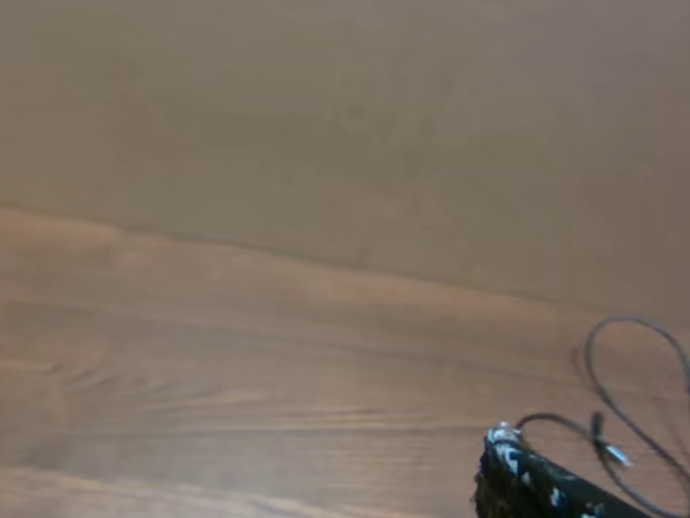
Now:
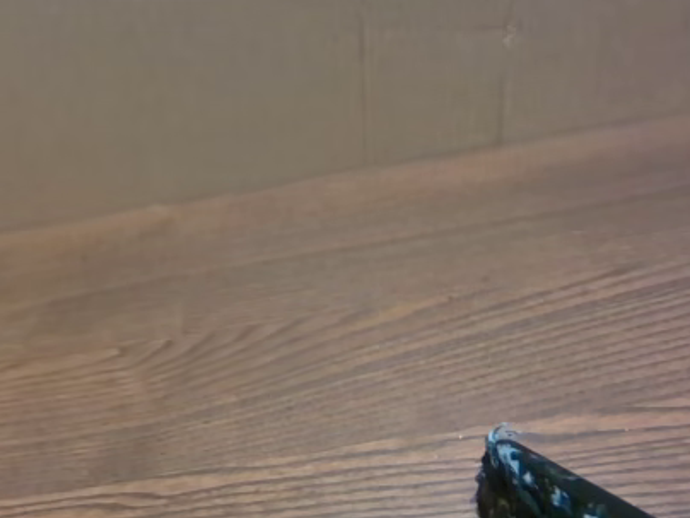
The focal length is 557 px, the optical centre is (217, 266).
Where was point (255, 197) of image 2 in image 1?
[179, 248]
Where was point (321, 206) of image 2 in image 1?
[222, 278]
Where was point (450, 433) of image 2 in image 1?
[230, 493]
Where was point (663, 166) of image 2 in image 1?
[439, 334]
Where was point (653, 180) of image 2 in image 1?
[427, 344]
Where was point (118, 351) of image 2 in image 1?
[52, 367]
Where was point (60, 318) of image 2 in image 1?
[13, 320]
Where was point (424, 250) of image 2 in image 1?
[270, 351]
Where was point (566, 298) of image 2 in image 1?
[330, 421]
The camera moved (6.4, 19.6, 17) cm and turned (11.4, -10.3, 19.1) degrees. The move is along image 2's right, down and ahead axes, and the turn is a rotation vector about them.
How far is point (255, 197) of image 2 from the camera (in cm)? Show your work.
Same point in image 1: (179, 248)
Lens distortion: small
With the camera's turn undone = (179, 248) rotated by (-11.4, 10.3, -19.1) degrees = (293, 355)
Shift in y = 355 − 197 = 158 px
Pixels from centre = 355 − 266 = 89 px
Depth = (focal length × move down − pixels from centre × move ahead) / shift = (557 × 19.6 − 89 × 17) / 158 = (10917.2 − 1513) / 158 = 9404.2 / 158 = 59.5 cm
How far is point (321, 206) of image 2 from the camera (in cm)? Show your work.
Same point in image 1: (222, 278)
Lens distortion: small
With the camera's turn undone = (222, 278) rotated by (-11.4, 10.3, -19.1) degrees = (346, 371)
Shift in y = 371 − 206 = 165 px
Pixels from centre = 371 − 266 = 105 px
Depth = (focal length × move down − pixels from centre × move ahead) / shift = (557 × 19.6 − 105 × 17) / 165 = (10917.2 − 1785) / 165 = 9132.2 / 165 = 55.3 cm
